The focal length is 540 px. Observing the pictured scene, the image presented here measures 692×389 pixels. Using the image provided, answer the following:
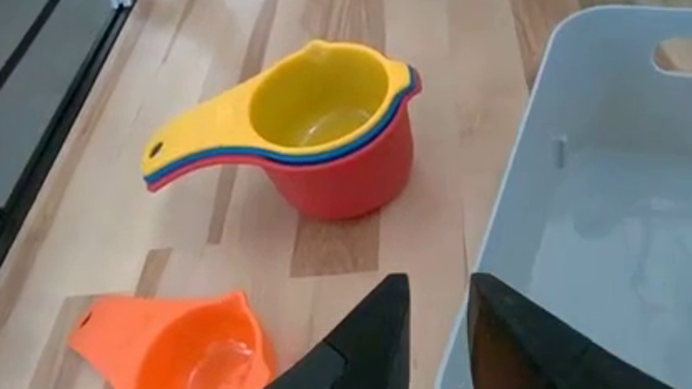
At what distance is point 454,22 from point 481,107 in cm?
8.9

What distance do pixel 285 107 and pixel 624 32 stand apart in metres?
0.17

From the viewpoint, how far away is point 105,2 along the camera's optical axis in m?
0.53

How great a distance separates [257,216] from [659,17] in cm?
22.2

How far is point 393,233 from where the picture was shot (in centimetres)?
27.8

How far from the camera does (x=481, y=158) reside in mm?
292

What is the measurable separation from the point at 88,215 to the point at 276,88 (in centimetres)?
15.3

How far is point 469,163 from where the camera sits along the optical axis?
29.3 centimetres

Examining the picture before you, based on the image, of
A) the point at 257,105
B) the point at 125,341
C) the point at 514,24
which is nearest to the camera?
the point at 125,341

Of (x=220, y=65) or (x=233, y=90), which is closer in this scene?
(x=233, y=90)

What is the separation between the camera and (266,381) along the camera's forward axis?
0.22 m

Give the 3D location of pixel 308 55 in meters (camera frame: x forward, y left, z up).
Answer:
(0.290, 0.019, 0.074)

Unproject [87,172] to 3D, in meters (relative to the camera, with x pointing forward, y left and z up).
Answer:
(0.376, 0.172, 0.015)

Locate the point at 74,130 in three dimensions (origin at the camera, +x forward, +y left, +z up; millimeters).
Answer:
(409, 196, 46)

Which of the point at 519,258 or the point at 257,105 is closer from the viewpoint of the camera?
the point at 519,258

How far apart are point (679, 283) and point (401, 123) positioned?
5.64 inches

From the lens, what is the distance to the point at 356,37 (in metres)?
0.39

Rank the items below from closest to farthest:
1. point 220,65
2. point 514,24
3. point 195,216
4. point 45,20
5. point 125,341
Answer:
point 125,341 < point 195,216 < point 514,24 < point 220,65 < point 45,20

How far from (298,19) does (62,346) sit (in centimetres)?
27.8

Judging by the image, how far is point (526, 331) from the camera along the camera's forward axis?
0.245 ft

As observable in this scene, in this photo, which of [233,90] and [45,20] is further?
[45,20]

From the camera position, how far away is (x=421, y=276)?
0.848ft

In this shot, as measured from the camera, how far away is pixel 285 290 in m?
0.28
